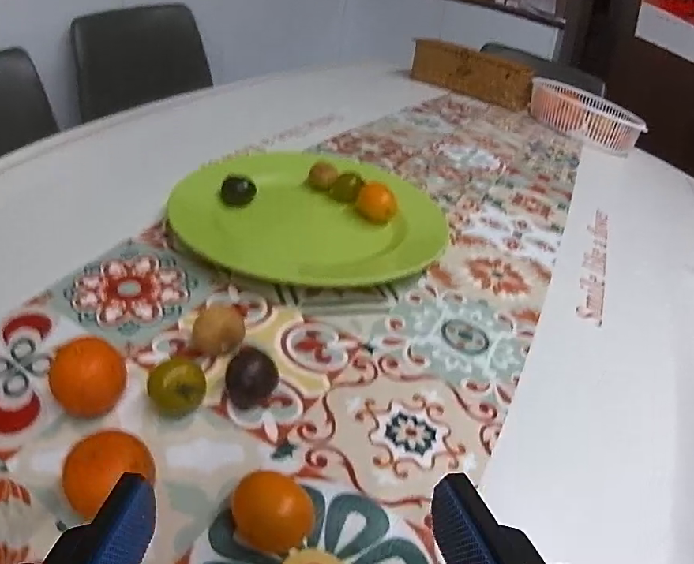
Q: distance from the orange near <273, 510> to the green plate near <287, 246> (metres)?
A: Approx. 0.221 m.
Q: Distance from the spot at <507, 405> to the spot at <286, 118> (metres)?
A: Approx. 0.511 m.
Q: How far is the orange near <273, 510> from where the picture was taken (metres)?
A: Approx. 0.164 m.
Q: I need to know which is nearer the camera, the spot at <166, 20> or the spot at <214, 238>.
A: The spot at <214, 238>.
